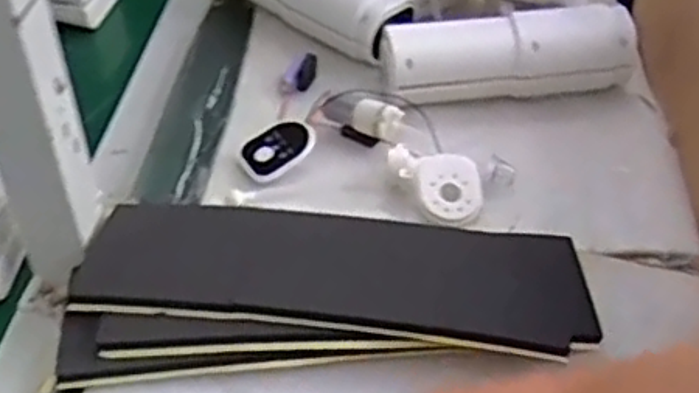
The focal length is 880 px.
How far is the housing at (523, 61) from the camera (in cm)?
73.3
